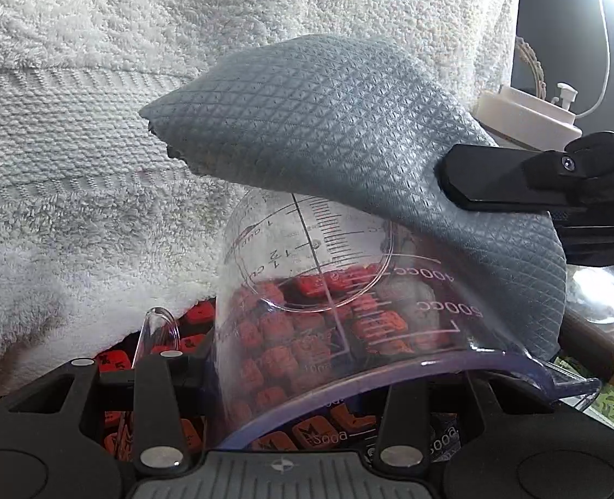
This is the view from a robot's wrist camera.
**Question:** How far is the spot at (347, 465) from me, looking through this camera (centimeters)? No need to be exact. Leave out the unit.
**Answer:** 6

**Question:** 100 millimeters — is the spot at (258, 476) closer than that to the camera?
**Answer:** Yes

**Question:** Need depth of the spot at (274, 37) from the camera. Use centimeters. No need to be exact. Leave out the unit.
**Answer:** 19

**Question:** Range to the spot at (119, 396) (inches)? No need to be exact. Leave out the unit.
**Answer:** 3

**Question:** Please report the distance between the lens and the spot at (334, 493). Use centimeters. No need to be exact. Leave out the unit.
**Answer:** 6

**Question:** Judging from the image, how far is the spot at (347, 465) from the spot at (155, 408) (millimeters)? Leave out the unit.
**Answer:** 40

